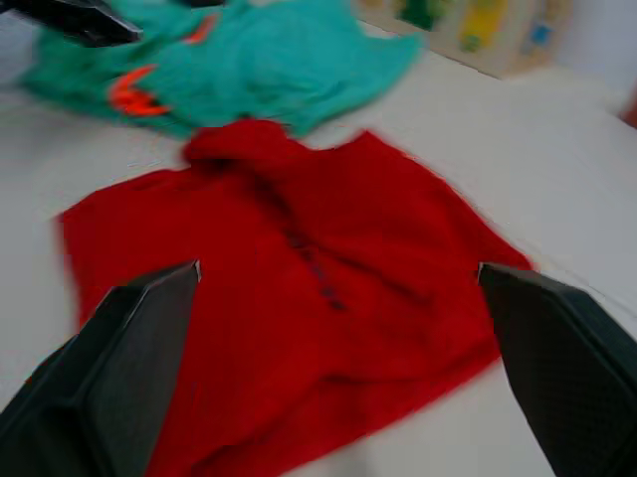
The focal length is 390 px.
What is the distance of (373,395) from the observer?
160 millimetres

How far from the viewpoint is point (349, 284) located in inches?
7.57

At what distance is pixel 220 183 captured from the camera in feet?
0.82

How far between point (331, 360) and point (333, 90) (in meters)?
0.29

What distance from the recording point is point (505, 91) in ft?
1.47

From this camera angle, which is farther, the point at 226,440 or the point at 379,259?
the point at 379,259

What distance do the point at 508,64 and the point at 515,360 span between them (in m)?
0.50

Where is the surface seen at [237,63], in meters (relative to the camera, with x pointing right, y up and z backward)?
(-0.080, 0.170, -0.379)

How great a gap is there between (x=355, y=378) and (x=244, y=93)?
0.915 feet

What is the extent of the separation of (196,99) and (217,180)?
118 mm

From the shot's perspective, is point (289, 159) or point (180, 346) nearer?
point (180, 346)

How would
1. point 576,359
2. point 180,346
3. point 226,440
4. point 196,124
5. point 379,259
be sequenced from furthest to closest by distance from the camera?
point 196,124, point 379,259, point 226,440, point 180,346, point 576,359

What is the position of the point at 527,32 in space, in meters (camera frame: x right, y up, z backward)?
(0.248, 0.243, -0.457)

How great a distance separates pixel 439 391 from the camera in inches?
6.47

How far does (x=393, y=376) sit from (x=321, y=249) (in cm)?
7.5

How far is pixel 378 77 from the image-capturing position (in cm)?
40.8

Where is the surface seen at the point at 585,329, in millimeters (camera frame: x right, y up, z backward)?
(45, -16, -64)

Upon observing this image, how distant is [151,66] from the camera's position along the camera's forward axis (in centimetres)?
35.0

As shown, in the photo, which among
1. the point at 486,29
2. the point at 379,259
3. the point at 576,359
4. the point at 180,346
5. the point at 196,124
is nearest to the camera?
the point at 576,359

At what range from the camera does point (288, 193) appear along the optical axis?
9.07 inches

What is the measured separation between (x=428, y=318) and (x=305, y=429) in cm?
7.4

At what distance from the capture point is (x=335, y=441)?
0.486ft

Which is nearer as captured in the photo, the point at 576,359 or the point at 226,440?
the point at 576,359
